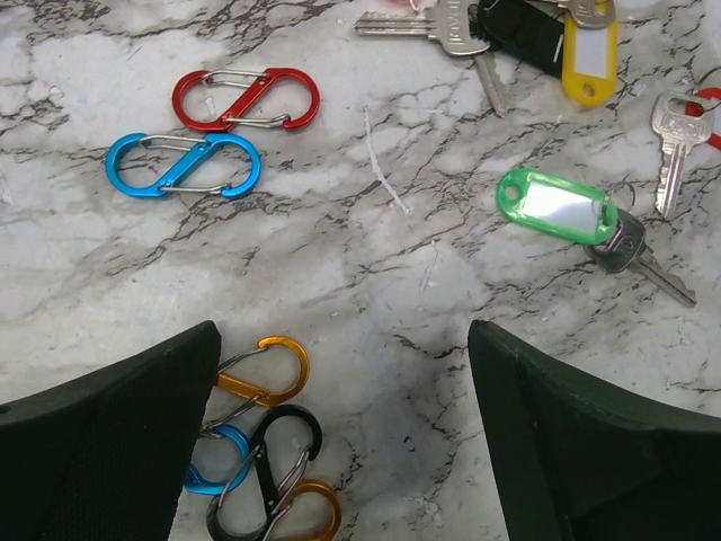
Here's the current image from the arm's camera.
If I wanted my jaws lined up with the green tag, how far would I slide sideways?
(a) 7.9 cm right (b) 7.9 cm left
a
Fingertips to the red clip at <272, 76>, what's the distance?
(a) 4.1 cm (b) 6.2 cm (c) 9.4 cm
c
Range to the green tag?
(a) 35.5 cm (b) 17.0 cm
b
